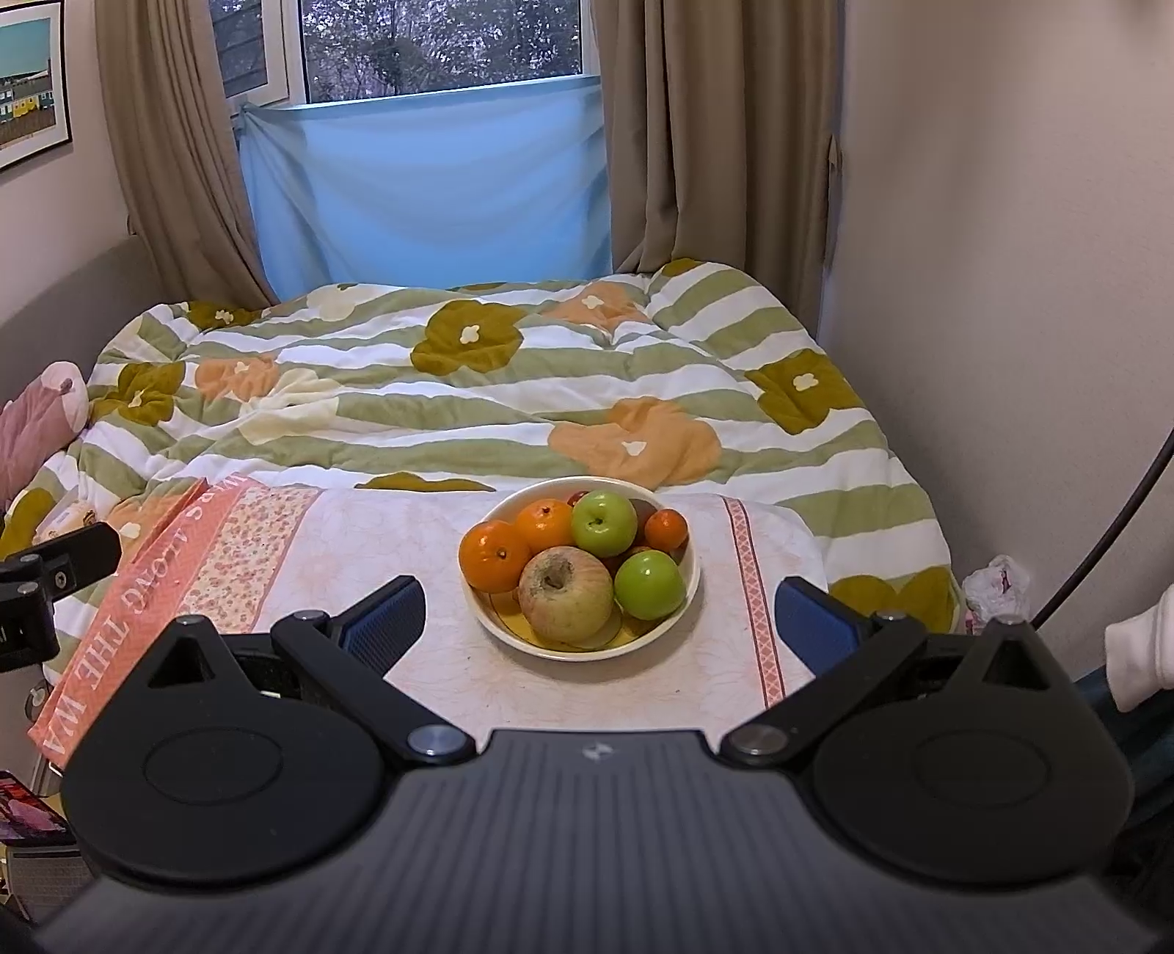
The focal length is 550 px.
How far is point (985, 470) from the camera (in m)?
0.823
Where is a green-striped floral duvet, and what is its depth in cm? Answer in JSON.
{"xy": [478, 382], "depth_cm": 103.0}
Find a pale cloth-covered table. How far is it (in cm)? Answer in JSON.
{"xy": [456, 668], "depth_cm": 40.2}
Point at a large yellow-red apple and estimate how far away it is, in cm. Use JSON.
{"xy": [565, 595], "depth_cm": 38.5}
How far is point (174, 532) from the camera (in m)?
0.487
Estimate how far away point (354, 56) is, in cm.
118.9
